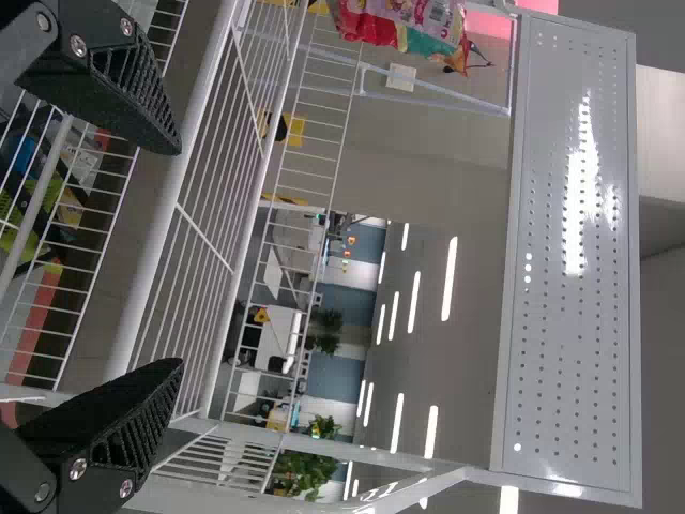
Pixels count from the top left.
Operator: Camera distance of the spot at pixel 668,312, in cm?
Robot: around 205.8 cm
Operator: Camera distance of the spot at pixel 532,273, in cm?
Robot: around 56.0 cm
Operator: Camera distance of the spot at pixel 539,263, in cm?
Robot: around 56.5 cm
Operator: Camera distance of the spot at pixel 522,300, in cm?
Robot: around 54.9 cm
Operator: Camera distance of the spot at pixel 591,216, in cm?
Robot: around 59.1 cm
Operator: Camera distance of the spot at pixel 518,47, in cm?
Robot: around 65.4 cm
